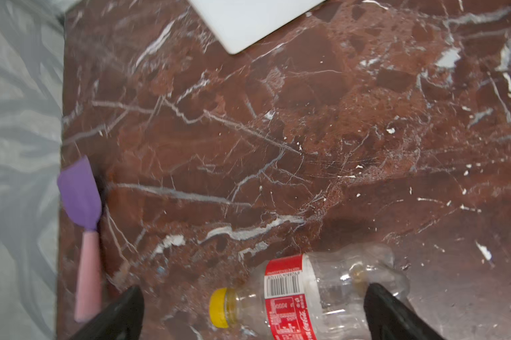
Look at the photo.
**Rotating the picture 90 degrees counterclockwise, which would sit farther right, the pink handle at column 89, row 273 or the purple spatula at column 76, row 180?**
The pink handle.

**For the longest reach from an image edge to the purple spatula at column 76, row 180, should the arm enter from the left or right edge?**
Right.

